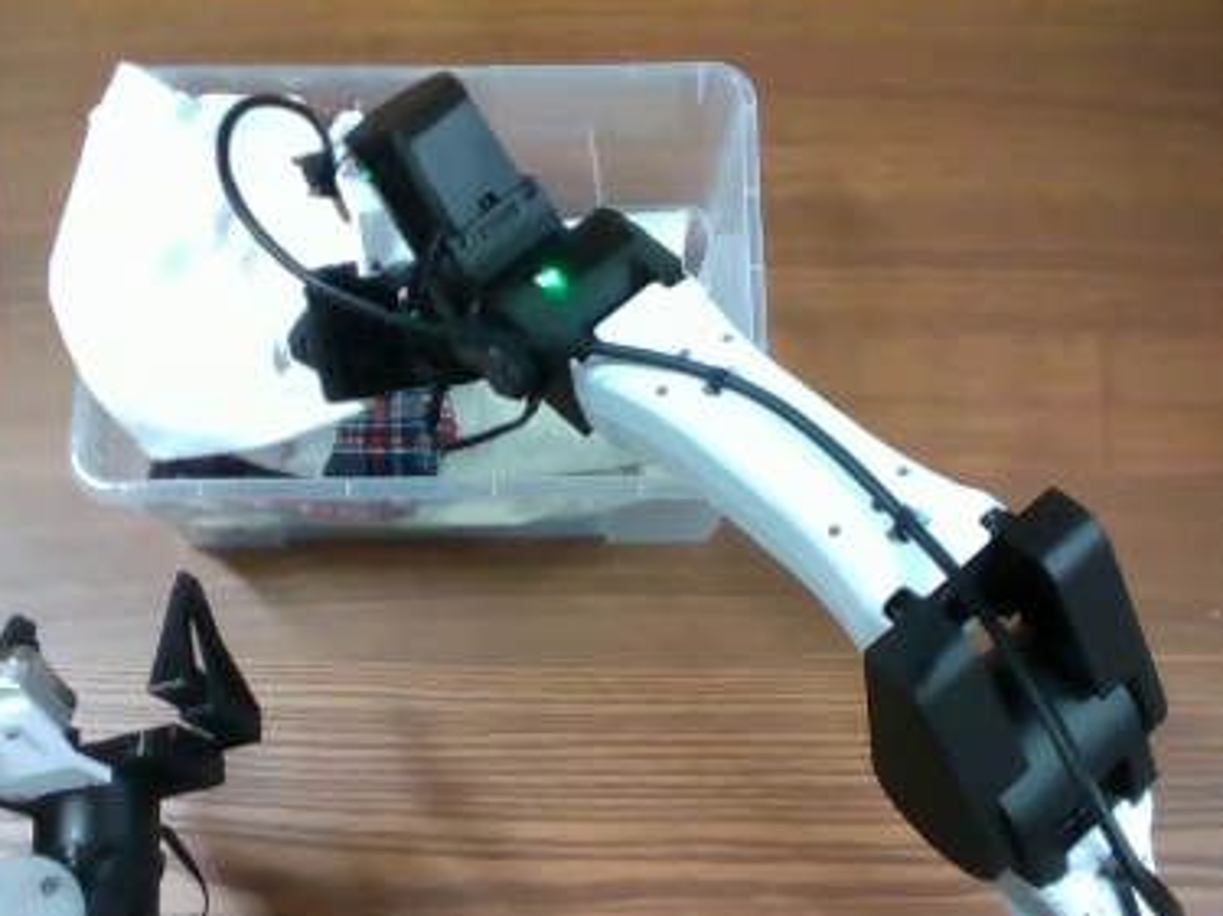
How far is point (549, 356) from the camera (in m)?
0.595
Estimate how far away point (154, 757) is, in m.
0.681
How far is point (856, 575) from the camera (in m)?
0.509
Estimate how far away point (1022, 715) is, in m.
0.527
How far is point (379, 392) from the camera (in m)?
0.742
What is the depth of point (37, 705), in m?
0.764
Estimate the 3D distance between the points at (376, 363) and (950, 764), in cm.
37.4
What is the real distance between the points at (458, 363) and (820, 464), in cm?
24.3
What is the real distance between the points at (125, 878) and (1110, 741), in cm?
42.9
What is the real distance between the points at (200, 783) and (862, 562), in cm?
37.1
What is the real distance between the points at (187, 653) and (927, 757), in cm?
35.7
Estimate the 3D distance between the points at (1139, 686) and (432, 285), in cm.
36.9
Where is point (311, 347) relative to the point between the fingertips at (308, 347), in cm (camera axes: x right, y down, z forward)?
0.5, 0.2, -1.5
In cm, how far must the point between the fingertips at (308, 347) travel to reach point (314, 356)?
2.1
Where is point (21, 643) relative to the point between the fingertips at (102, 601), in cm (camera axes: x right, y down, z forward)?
-4.4, 2.2, 0.7
